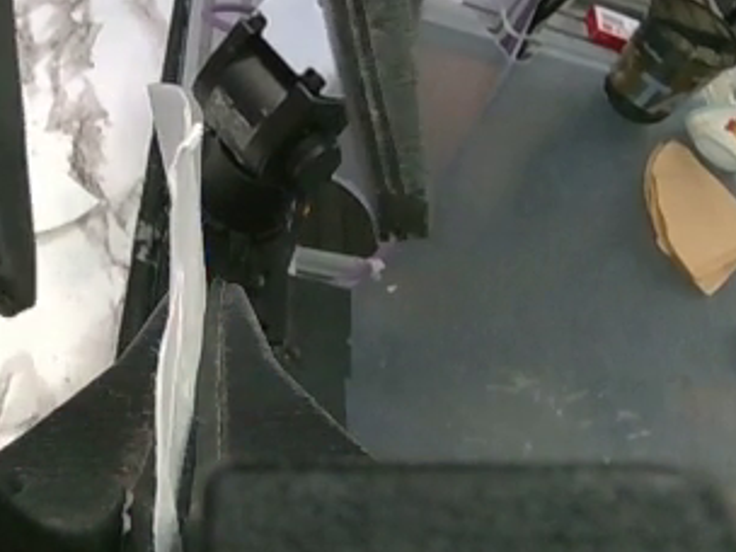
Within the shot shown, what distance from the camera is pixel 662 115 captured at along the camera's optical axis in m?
0.867

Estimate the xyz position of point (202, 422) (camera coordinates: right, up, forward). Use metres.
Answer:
(-0.016, -0.014, 0.091)

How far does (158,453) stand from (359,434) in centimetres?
49.9

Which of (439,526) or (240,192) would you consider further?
(240,192)

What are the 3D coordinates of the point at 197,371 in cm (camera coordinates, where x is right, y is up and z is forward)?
(-1.9, -1.1, 10.6)

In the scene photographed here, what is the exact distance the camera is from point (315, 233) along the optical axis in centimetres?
64.8

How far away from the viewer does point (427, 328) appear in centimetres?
64.2

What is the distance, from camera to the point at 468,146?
2.516 ft

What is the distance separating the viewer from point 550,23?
917mm

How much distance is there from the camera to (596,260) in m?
0.750

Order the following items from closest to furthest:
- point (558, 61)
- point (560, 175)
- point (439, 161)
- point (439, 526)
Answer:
point (439, 526), point (439, 161), point (560, 175), point (558, 61)

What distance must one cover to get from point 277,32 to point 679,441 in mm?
394

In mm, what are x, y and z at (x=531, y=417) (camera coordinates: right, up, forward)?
(103, -90, 637)

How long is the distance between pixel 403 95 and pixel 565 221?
65.1 centimetres

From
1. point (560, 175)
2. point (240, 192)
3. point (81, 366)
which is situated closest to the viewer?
point (81, 366)

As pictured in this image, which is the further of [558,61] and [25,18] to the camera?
[558,61]

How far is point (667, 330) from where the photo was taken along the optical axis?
0.738 meters

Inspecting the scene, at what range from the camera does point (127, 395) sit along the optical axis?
0.318 ft

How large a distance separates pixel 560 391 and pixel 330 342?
166 millimetres

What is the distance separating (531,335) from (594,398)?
5.8cm

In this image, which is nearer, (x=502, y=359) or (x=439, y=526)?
(x=439, y=526)

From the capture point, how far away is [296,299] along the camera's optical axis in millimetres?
610

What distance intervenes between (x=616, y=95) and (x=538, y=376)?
328 millimetres
